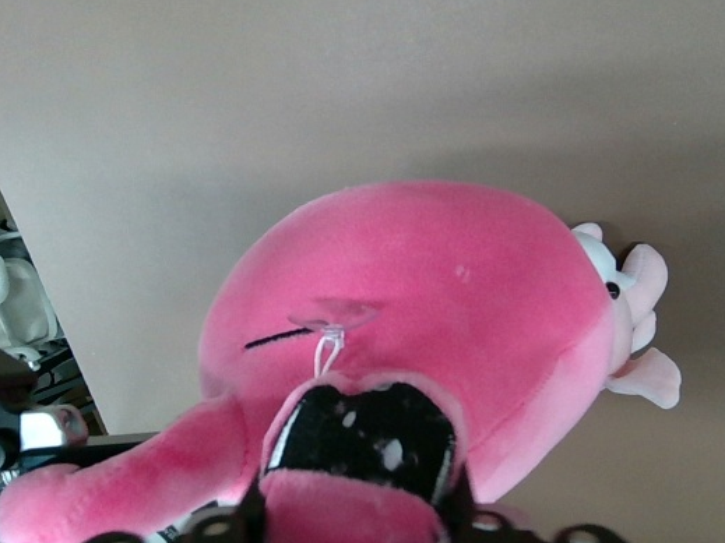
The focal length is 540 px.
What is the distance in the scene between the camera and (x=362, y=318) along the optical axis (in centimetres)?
16.6

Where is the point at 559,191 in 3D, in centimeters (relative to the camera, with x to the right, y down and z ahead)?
(16.8, -6.8, 45.2)

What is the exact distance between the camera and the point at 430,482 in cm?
12.2

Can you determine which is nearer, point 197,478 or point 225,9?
point 197,478

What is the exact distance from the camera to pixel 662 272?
16.03 inches

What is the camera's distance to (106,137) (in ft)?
2.879

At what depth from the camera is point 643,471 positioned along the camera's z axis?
50.2 cm

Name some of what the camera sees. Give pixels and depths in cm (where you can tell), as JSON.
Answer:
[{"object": "toy", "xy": [425, 292], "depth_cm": 16.7}, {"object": "small pale pink-and-white plush", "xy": [632, 321]}]

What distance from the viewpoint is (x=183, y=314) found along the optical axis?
0.944 metres

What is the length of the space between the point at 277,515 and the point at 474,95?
421 millimetres

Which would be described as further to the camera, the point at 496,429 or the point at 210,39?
the point at 210,39

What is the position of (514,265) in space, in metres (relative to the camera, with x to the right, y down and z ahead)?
(0.049, -0.002, 0.172)

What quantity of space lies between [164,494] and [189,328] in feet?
2.720

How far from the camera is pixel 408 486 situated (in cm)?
12.1

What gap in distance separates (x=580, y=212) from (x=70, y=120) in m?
0.844

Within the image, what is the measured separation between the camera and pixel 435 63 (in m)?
0.481

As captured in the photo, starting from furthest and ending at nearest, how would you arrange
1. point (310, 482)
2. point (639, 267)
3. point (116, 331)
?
point (116, 331), point (639, 267), point (310, 482)

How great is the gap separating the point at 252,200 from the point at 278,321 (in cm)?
55.5
